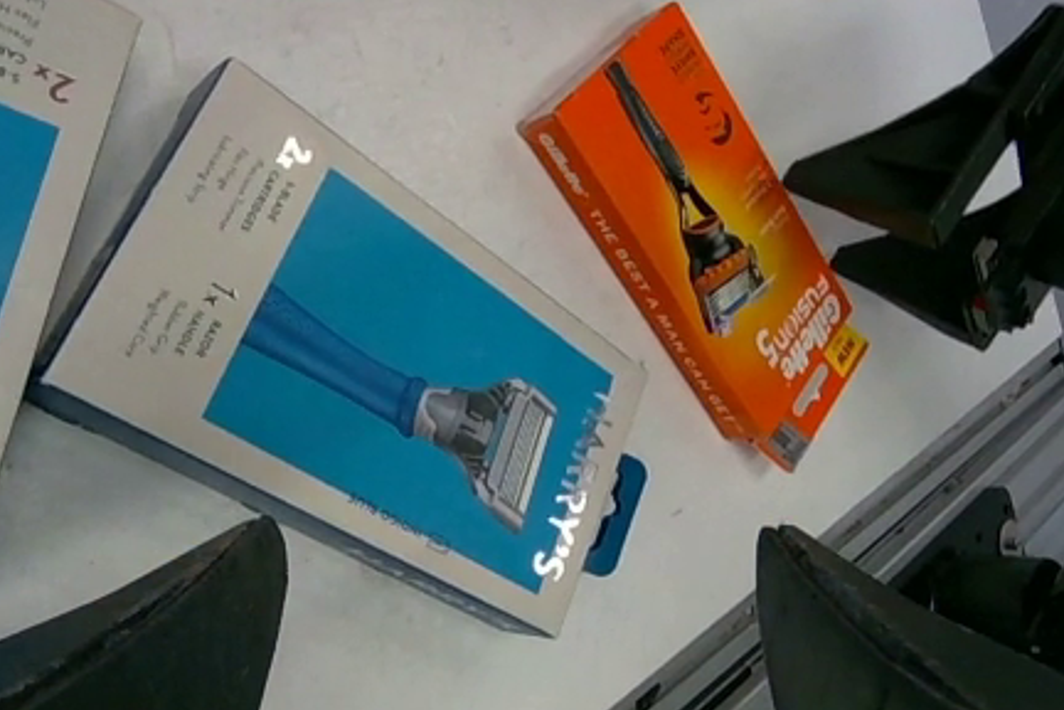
- Looking from the camera, should the label 'the orange pack @ (651, 151) is on the right of the blue-and-white pack @ (284, 329)' be rejected?
- No
- If the blue-and-white pack @ (284, 329) were pushed toward the right edge of the photo, would it get horizontally farther from the orange pack @ (651, 151)?
- No
